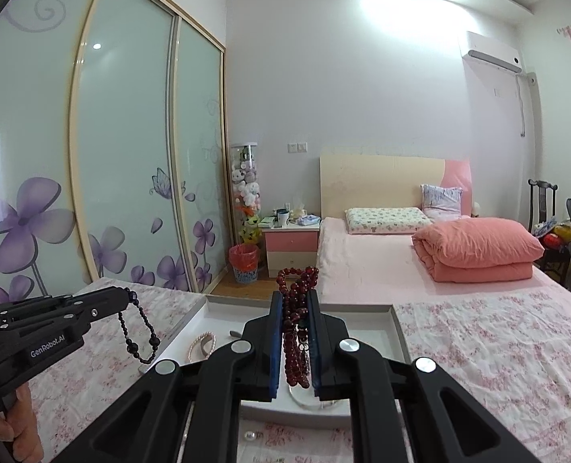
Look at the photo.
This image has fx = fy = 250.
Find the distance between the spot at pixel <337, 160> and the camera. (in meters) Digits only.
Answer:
2.08
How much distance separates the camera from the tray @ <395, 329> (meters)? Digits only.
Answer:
0.32
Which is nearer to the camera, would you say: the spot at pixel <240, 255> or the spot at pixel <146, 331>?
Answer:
spot at pixel <146, 331>
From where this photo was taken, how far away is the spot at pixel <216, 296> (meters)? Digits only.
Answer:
0.42
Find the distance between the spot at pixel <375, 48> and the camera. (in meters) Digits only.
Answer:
1.76
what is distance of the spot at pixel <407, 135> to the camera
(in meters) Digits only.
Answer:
1.95
